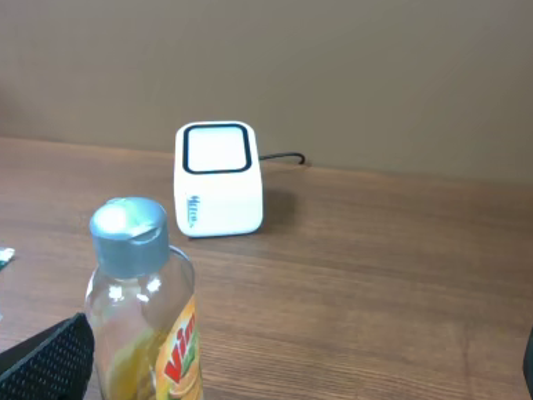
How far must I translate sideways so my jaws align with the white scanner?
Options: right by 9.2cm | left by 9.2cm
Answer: left by 9.2cm
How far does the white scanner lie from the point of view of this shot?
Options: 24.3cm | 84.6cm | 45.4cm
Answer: 45.4cm
